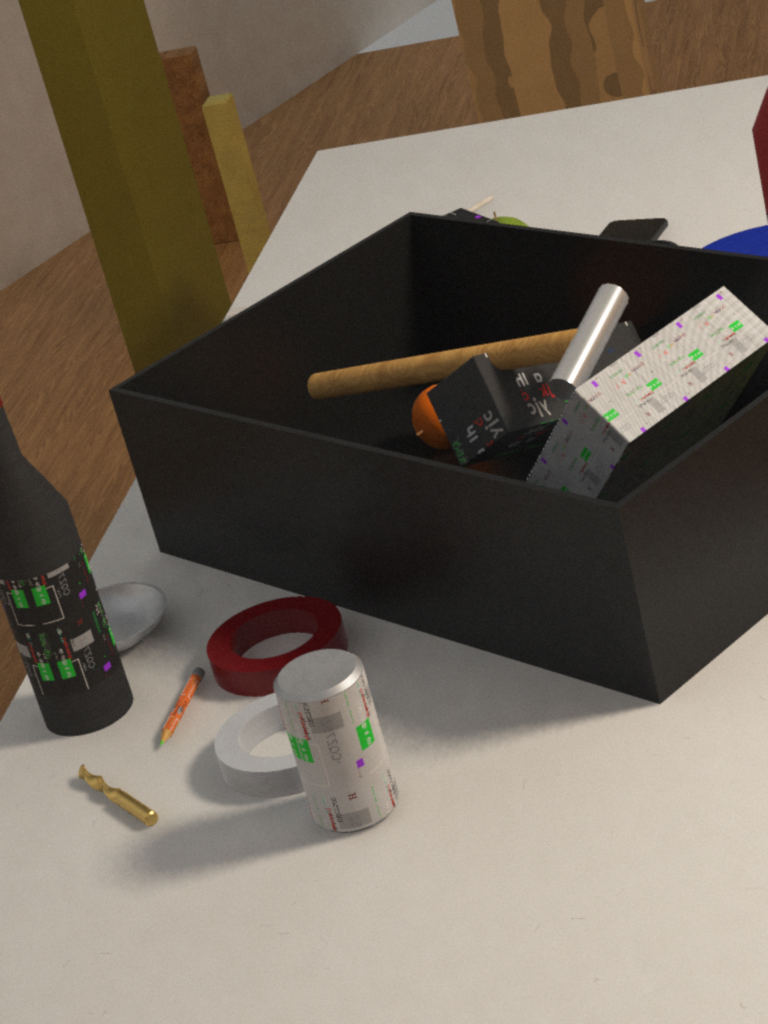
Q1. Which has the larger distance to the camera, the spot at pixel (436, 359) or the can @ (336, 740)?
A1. the spot at pixel (436, 359)

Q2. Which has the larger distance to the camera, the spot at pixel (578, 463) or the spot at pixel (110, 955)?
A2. the spot at pixel (578, 463)

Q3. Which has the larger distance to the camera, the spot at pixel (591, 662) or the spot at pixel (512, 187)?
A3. the spot at pixel (512, 187)

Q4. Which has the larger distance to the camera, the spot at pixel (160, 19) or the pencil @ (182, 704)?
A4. the spot at pixel (160, 19)

